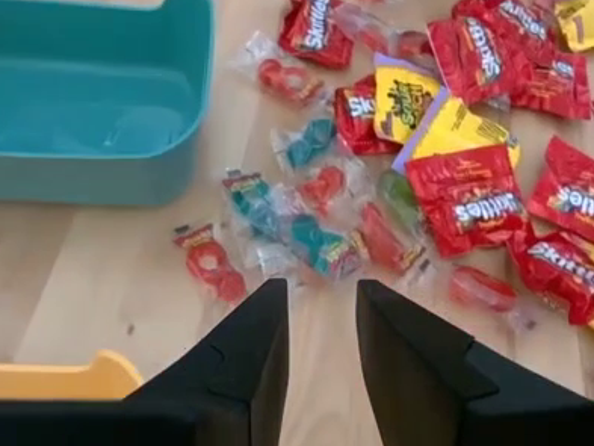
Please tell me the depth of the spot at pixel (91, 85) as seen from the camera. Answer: 35.1 centimeters
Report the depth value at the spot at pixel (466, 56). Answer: 37.1 centimeters
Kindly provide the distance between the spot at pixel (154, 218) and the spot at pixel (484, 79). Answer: 26.4 centimeters
